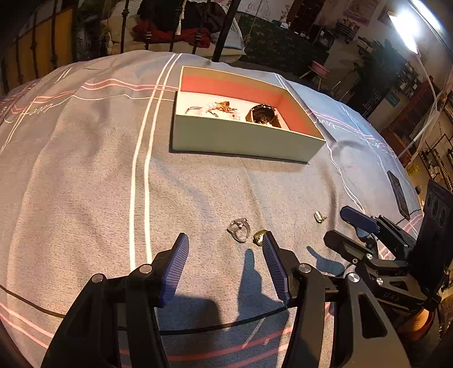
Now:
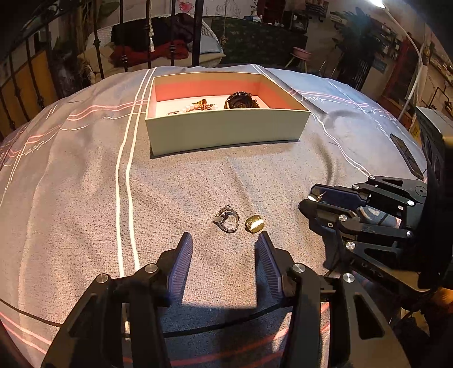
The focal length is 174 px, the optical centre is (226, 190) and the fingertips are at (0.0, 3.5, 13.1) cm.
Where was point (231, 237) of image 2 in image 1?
[241, 247]
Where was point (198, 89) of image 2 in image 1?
[223, 88]
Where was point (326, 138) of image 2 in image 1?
[332, 165]
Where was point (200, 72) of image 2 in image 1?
[227, 72]
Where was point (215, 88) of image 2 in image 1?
[239, 92]
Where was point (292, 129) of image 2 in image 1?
[305, 153]
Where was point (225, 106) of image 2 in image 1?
[249, 115]
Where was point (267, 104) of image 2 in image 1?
[285, 122]
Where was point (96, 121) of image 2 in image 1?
[113, 96]
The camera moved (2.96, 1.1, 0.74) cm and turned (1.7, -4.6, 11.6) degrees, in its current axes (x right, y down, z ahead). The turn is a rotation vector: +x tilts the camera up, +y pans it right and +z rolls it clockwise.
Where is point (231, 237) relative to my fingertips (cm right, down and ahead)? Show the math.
Same point in image 1: (241, 247)
Lens distortion: small
Corrected for the turn = (241, 247) rotated by (-1.7, 4.6, -11.6) degrees = (267, 248)
Disparity in x = 267 - 231 = 36 px
Pixels from centre = 267 - 226 = 41 px
Depth = (focal length * move right - pixels from centre * move ahead) / disparity = (174 * 2.96 - 41 * 0.74) / 36 = (515.04 - 30.34) / 36 = 484.7 / 36 = 13.5 cm
Right of the camera = (x - centre x) * depth / focal length = (231 - 226) * 13.5 / 174 = 0.4 cm
Down from the camera = (y - centre y) * depth / focal length = (237 - 190) * 13.5 / 174 = 3.6 cm
From the fingertips = (right, down, depth) - fingertips = (0.4, 3.6, 13.5) - (0.0, 3.5, 13.1) = (0.4, 0.1, 0.4) cm
Between the fingers? yes
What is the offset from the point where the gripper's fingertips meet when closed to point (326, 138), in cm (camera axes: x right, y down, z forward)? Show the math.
Same point in image 1: (332, 165)
Lens distortion: noticeable, but triangulation still works here
Corrected for the turn = (332, 165) rotated by (-1.7, 4.6, -11.6) degrees = (344, 146)
Disparity in x = 344 - 326 = 18 px
Pixels from centre = 344 - 226 = 118 px
Depth = (focal length * move right - pixels from centre * move ahead) / disparity = (174 * 2.96 - 118 * 0.74) / 18 = (515.04 - 87.32) / 18 = 427.72 / 18 = 23.8 cm
Right of the camera ~ 16.2 cm
Down from the camera ~ -8.5 cm
From the fingertips = (right, down, depth) - fingertips = (16.2, -8.5, 23.8) - (0.0, 3.5, 13.1) = (16.2, -12.0, 10.7) cm
Between the fingers? no
